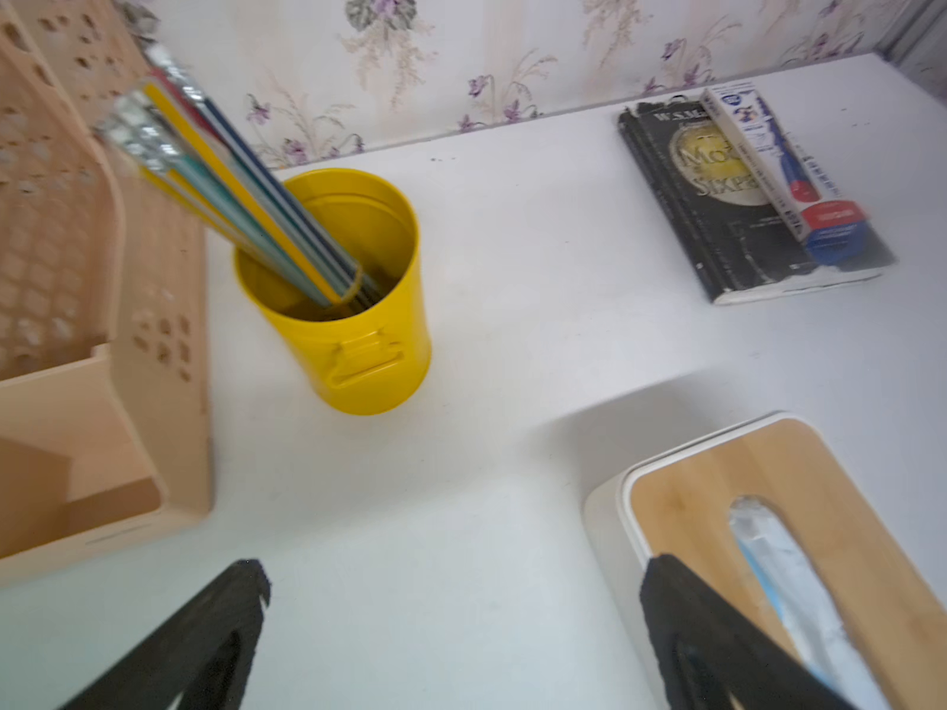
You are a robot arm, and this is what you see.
For the gripper to line up with the black book at <750, 260>, what vertical move in the gripper's own frame is needed? Tell me briefly. Target offset 0.005 metres up.
Side offset from my fingertips to the black book at <750, 260>? Tell me briefly. From here, 0.234 metres to the right.
Would a 0.048 metres advance of the TCP along its approach vector fall short of the yellow pencil cup at <363, 356>? Yes
Forward gap along the gripper's axis between gripper tips and the black book at <750, 260>? Tell me briefly. Something like 0.252 metres.
Can you confirm the jaws are lined up with the yellow pencil cup at <363, 356> to within 0.02 metres? No
